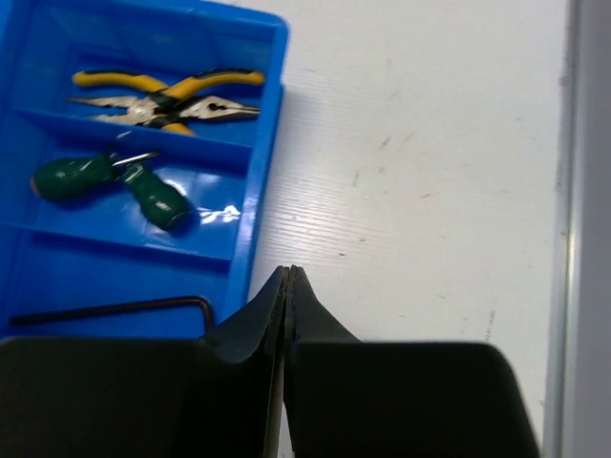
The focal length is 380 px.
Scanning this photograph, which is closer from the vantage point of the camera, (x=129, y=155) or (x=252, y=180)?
(x=252, y=180)

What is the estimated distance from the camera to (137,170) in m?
0.292

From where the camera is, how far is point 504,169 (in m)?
0.337

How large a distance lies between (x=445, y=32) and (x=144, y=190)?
0.309 metres

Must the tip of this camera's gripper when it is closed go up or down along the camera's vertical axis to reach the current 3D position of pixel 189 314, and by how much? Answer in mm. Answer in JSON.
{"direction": "down", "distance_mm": 48}

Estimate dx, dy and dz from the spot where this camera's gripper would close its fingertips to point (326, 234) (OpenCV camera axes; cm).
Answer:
(2.5, -1.7, 17.1)

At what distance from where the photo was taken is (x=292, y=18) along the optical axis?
34.6cm

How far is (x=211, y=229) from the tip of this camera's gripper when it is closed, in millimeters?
181

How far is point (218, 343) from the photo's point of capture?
0.248ft

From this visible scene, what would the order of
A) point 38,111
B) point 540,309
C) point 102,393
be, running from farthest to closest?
point 540,309
point 38,111
point 102,393

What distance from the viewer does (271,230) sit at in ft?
1.045

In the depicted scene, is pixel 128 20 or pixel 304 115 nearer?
pixel 128 20

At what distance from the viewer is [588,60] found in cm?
36.3

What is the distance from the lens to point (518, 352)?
0.317 m

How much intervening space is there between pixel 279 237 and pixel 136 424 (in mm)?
289

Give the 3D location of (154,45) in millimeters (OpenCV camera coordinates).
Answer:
(-121, -151, 296)

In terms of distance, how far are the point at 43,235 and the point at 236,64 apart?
210 millimetres

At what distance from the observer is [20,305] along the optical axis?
29.6cm

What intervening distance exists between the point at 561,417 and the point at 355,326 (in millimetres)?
194

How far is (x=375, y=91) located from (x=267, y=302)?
289 mm

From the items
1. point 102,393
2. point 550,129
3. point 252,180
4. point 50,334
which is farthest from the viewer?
point 550,129

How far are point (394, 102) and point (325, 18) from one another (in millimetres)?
104

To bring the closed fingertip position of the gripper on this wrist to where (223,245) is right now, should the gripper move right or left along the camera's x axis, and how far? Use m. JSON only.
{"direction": "left", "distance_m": 0.062}

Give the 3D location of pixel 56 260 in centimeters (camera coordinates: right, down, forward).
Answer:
(-20.4, 2.1, 30.3)

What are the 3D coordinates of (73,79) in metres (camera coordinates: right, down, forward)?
(-0.201, -0.134, 0.319)

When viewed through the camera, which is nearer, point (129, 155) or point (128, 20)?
point (128, 20)

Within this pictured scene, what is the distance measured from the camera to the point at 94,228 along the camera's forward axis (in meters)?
0.309
